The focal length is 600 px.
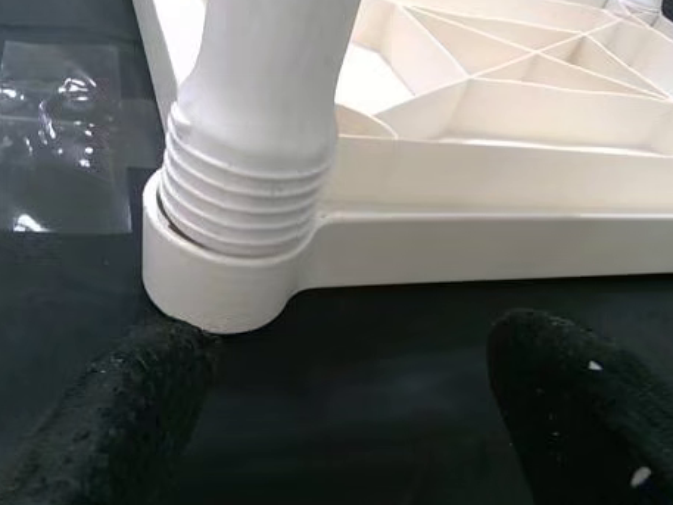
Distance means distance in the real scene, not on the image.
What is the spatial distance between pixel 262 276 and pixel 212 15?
7.5 cm

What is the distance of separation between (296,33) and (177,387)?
98 millimetres

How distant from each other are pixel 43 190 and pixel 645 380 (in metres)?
0.23

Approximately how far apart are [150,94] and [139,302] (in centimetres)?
14.5

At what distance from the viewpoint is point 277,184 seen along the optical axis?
0.544 feet

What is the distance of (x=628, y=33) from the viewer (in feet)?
1.57

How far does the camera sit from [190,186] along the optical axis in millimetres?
169

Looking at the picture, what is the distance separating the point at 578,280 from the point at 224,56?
0.654 feet

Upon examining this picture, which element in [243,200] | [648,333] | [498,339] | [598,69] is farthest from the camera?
[598,69]

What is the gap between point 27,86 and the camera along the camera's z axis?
0.28 meters

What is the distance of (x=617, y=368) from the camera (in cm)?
7.5

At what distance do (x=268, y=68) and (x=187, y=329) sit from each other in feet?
0.27

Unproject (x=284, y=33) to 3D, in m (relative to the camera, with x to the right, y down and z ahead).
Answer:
(-0.012, -0.052, 0.146)

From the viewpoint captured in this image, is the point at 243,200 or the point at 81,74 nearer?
the point at 243,200

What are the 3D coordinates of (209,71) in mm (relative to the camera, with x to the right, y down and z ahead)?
(-33, -47, 157)

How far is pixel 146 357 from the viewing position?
7.8 cm

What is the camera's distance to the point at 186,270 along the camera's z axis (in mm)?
181

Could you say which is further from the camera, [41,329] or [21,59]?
[21,59]

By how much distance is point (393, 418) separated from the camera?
197 mm

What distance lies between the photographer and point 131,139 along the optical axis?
0.904 feet

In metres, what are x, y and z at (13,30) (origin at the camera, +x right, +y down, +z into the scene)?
(-0.171, -0.118, 0.315)

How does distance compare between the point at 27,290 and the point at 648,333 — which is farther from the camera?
the point at 648,333

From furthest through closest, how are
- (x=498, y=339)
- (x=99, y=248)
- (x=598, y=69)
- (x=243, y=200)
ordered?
1. (x=598, y=69)
2. (x=99, y=248)
3. (x=243, y=200)
4. (x=498, y=339)
